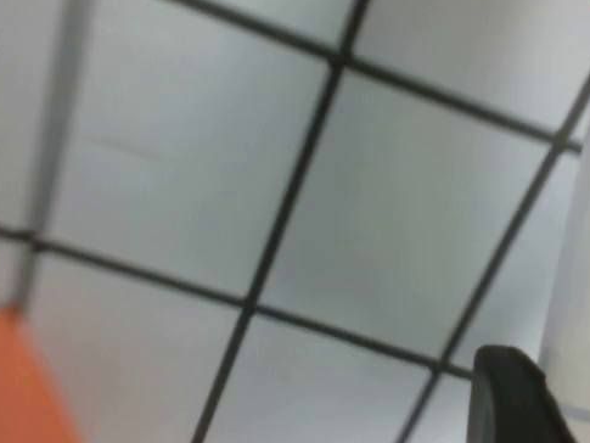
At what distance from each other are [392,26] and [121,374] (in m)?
0.084

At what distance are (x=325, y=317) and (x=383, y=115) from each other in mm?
42

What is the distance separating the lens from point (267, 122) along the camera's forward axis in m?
0.126

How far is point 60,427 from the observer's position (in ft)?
0.488

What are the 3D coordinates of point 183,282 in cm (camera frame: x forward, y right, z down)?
(13.9, -2.1, 1.1)

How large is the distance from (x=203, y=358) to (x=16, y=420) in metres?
0.035

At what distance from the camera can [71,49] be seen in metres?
0.120

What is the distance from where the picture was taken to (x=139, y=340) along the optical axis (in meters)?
0.144

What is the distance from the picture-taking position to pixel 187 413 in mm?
151

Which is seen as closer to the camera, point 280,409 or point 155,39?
point 155,39

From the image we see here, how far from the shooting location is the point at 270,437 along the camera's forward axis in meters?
0.155

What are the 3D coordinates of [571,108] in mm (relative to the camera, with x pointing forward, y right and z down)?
(124, 47, -19)

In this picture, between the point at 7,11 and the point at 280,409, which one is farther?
the point at 280,409

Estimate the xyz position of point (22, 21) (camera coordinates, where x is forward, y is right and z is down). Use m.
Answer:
(0.118, -0.043, -0.031)

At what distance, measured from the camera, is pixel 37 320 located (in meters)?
0.142

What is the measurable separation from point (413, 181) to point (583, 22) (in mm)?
38

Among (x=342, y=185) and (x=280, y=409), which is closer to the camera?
(x=342, y=185)

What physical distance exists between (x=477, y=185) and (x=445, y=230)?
0.033 feet

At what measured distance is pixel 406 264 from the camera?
138 mm

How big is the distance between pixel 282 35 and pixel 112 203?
1.67 inches

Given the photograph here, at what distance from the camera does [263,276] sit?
0.456 ft
